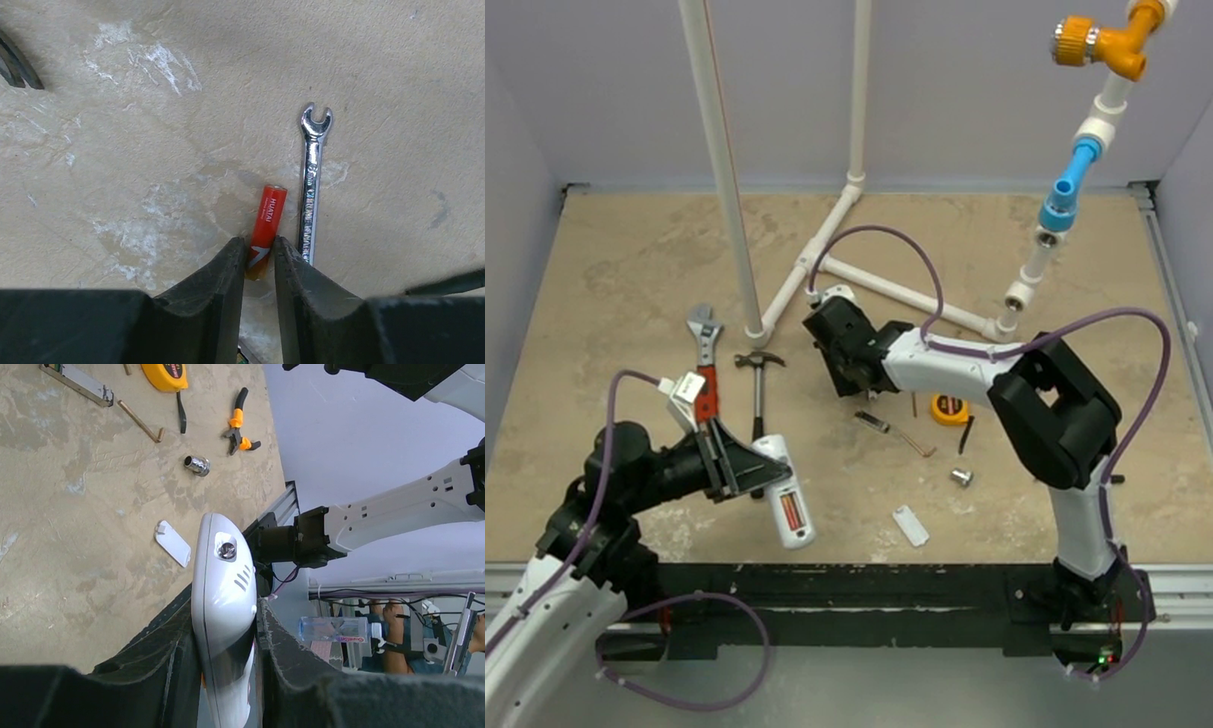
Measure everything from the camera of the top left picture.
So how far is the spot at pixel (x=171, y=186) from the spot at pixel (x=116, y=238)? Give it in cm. roughly 3.5 centimeters
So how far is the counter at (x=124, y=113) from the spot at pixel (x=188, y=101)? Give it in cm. roughly 2.7 centimeters
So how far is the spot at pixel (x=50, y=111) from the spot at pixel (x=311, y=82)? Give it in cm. roughly 10.9 centimeters
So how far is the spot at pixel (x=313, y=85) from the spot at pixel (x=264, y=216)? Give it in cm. roughly 6.0 centimeters
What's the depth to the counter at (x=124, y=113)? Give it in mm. roughly 140 millimeters
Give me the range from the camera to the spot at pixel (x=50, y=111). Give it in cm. roughly 14.0 centimeters
